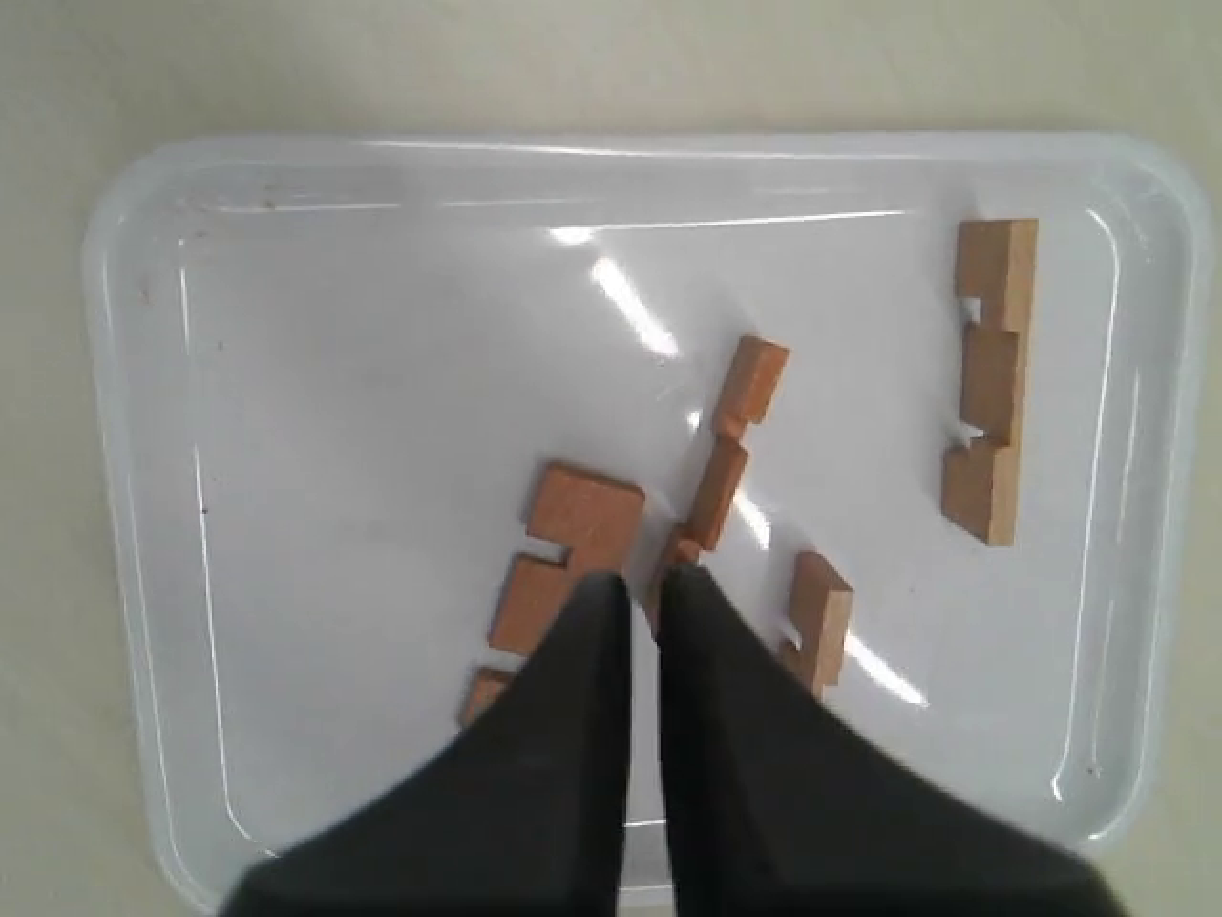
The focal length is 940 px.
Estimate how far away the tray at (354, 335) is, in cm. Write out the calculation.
Actual size ≈ 26.9 cm
Edges: (114, 530), (1189, 458)
Apparent size = √((1189 − 114)² + (530 − 458)²) = 1077 px
Depth = focal length × actual size / apparent size = 940 × 26.9 / 1077 = 23.5 cm
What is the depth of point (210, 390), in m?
0.218
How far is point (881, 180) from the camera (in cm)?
22.7
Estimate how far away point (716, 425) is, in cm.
22.9
